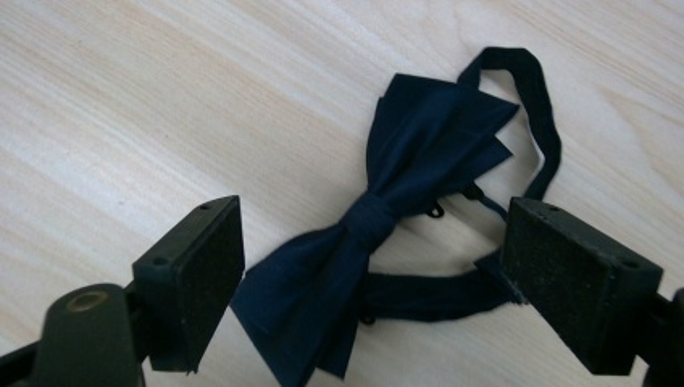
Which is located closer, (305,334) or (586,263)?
(586,263)

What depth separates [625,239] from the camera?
14.1 cm

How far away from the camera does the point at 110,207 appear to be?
0.146 meters

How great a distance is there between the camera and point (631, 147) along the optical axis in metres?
0.141

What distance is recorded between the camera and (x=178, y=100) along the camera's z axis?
14.6cm

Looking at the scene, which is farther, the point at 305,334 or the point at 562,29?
the point at 562,29

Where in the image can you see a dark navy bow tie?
(387,218)

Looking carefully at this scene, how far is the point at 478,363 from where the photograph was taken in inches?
5.58

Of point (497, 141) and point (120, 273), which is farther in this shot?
point (120, 273)

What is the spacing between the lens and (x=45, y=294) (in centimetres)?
14.7

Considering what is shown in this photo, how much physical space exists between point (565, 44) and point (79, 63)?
20.2cm

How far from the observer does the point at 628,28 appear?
0.141 metres

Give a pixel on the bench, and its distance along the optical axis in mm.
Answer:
(121, 104), 146 mm

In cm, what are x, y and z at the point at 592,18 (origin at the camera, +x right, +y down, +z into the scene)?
(10.2, -7.1, 14.1)

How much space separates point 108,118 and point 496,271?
0.544 feet

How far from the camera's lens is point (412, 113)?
12.8 cm

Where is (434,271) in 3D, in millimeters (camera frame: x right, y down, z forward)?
(38, 32, 142)

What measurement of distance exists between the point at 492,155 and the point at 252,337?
0.345 ft
